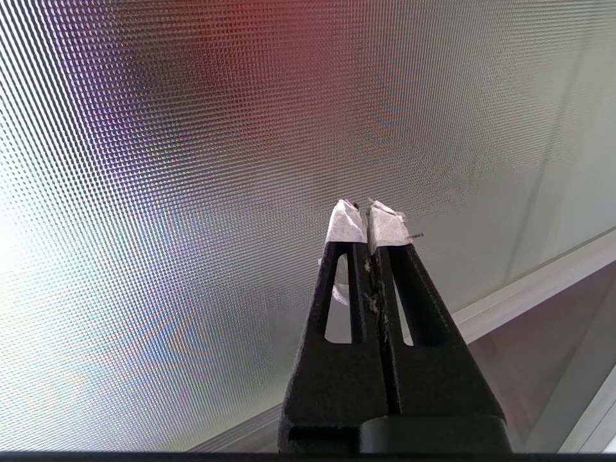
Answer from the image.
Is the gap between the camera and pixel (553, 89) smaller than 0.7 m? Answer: yes
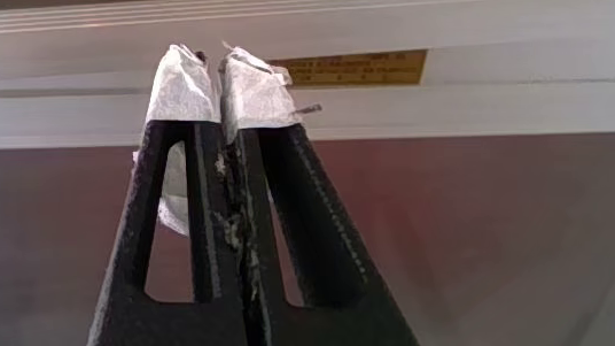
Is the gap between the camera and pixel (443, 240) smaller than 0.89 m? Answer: yes
